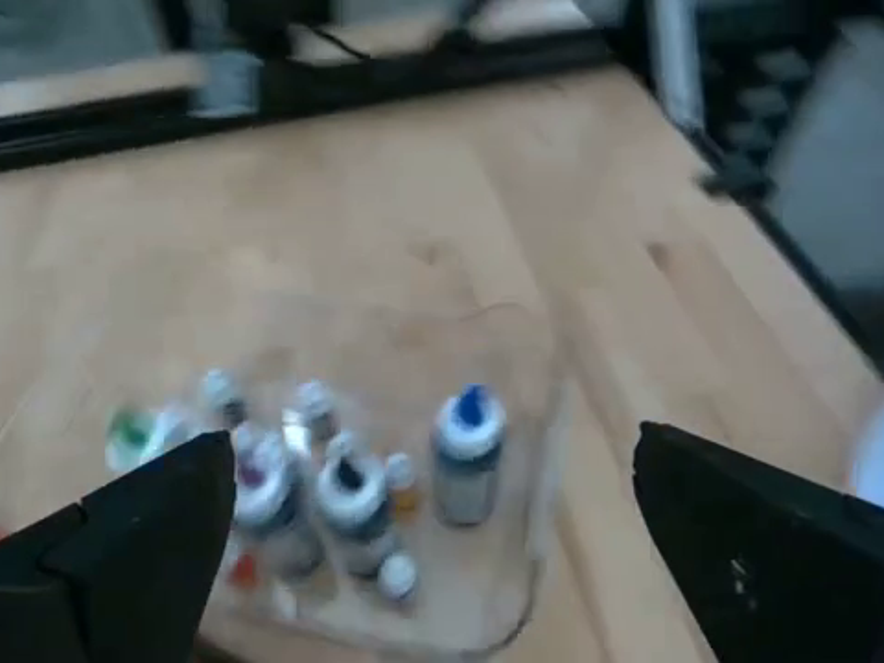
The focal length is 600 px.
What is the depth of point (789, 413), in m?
0.368
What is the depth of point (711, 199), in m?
0.484
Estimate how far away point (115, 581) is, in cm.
6.7
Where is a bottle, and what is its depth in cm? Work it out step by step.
Location: (470, 420)
Opposite edges: (433, 450), (498, 460)
Span in pixels = √((498 − 433)² + (460 − 450)²) = 66 px
Actual span ≈ 3.2 cm
Distance from the camera = focal length × actual span / span in pixels = 600 × 3.2 / 66 = 29.1 cm
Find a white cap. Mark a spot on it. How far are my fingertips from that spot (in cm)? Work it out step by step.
Where the fingertips would meet: at (430, 442), depth ≈ 11.0 cm
White cap: at (396, 571), depth ≈ 29.9 cm
Forward = object depth − fingertip depth = 29.9 − 11.0 = 18.9 cm
Right of the fingertips ≈ 0.1 cm
Down from the fingertips ≈ 9.8 cm
Straight-line distance = √(forward² + right² + down²) = √(18.9² + 0.1² + 9.8²) = 21.3 cm
